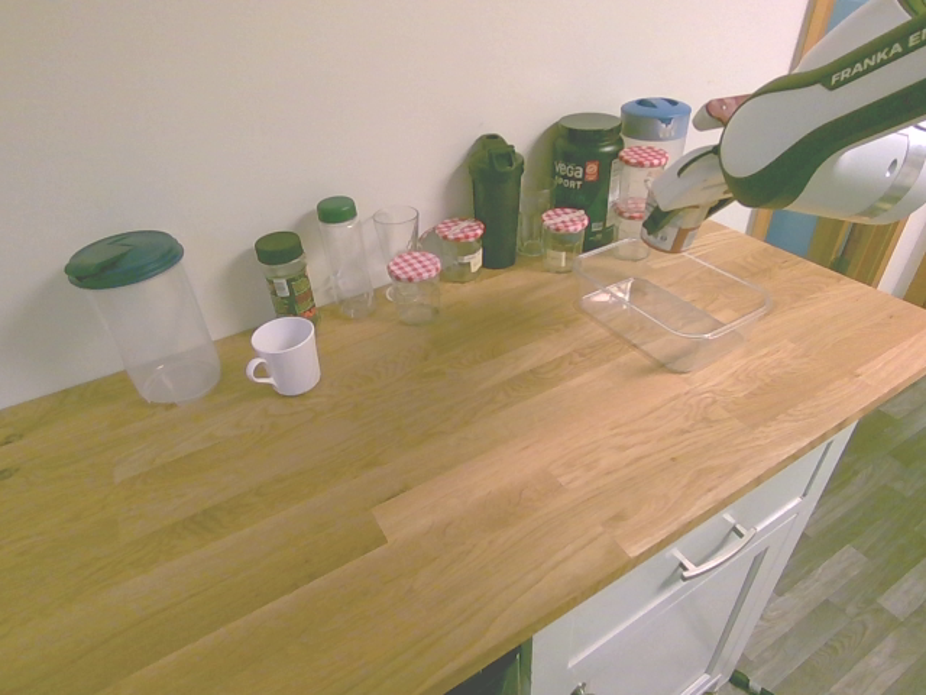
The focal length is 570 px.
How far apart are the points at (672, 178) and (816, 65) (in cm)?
15.6
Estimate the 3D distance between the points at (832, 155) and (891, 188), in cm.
8.4
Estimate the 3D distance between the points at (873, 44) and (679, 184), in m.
0.23
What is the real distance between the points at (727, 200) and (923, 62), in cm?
36.6
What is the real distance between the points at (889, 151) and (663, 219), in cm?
28.2
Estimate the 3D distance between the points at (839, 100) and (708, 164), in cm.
19.2
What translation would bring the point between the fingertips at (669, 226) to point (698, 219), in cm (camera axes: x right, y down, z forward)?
3.6, -0.8, -0.9
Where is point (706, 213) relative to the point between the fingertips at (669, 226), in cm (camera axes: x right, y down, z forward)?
4.0, -1.2, -2.5
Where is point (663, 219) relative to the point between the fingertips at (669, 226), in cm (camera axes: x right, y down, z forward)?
-2.8, 0.3, -5.8
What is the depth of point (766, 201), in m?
0.46
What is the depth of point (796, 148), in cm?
42.2
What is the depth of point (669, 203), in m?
0.62
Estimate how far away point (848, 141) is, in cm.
39.9
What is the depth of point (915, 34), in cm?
35.3
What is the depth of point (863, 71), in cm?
38.0
